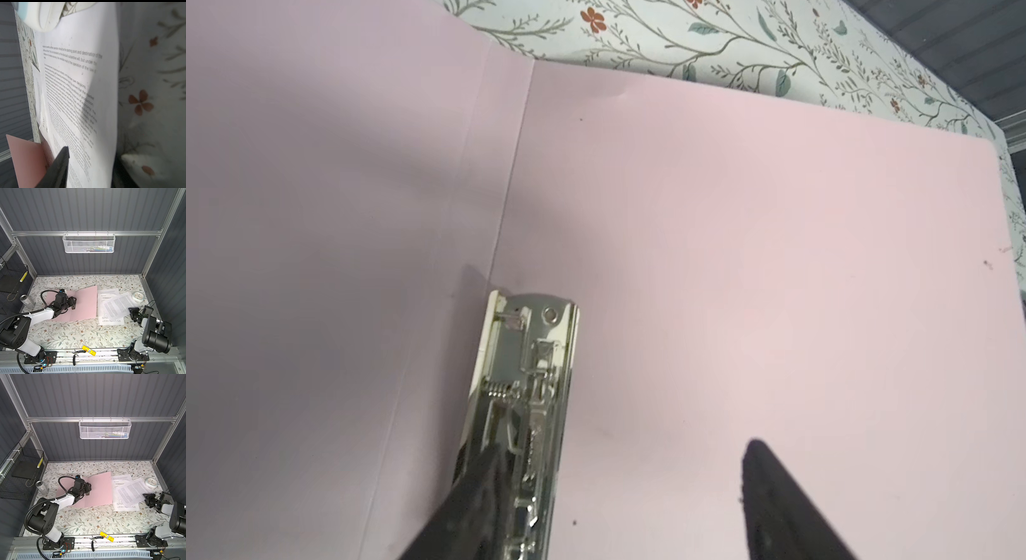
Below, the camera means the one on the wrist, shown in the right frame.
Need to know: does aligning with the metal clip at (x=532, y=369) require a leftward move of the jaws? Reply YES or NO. YES
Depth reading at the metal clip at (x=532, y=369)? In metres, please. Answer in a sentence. The image puts the metal clip at (x=532, y=369) at a depth of 0.155 metres.
